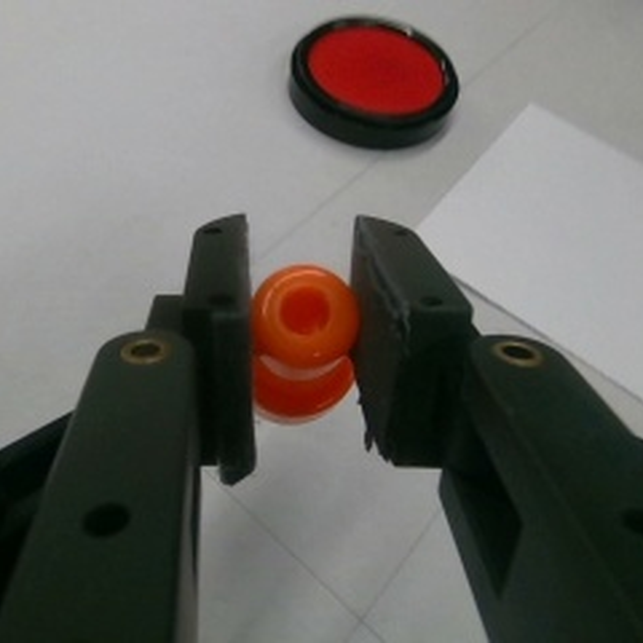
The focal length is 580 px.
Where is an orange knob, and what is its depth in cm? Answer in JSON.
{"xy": [304, 306], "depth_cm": 10.7}
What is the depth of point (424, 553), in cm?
15.2
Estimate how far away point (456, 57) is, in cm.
26.2
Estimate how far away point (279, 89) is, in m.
0.24
